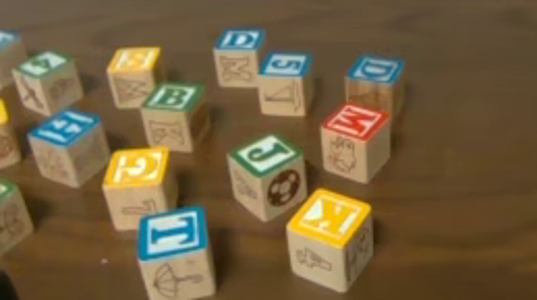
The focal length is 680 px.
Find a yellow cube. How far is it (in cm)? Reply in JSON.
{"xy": [328, 238], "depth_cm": 29.8}
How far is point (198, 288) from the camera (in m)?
0.306
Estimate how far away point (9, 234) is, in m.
0.339
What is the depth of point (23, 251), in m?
0.339
